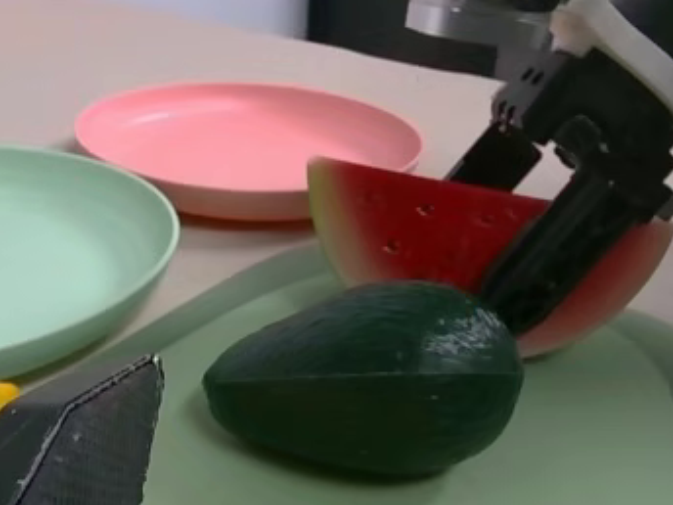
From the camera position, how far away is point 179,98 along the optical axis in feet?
1.724

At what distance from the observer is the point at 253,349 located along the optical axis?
217mm

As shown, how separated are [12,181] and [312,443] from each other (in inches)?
9.62

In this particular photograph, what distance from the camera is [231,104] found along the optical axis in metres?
0.530

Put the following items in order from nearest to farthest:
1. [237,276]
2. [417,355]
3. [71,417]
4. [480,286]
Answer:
[71,417], [417,355], [480,286], [237,276]

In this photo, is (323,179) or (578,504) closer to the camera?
(578,504)

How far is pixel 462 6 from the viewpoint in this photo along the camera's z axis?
10.17 inches

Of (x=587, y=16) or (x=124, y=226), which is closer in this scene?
(x=587, y=16)

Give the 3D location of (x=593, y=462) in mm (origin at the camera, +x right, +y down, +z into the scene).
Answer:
(79, 64, 229)

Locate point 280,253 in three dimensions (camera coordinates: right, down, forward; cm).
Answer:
(-2.5, 0.1, 35.3)

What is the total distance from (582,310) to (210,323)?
0.445 ft

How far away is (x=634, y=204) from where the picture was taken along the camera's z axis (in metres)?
0.246

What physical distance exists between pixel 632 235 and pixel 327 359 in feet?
0.397

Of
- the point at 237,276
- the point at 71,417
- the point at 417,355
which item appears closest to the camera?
the point at 71,417

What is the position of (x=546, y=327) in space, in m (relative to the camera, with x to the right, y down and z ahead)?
(0.074, 0.027, 0.270)

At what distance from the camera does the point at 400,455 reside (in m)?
0.207

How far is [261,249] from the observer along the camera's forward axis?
0.357m

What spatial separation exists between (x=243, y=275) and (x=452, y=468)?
140 millimetres

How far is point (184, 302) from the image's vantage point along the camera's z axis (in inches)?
12.01

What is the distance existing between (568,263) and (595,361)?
1.94 inches

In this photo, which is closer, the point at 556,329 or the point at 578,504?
the point at 578,504

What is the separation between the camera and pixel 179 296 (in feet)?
1.018
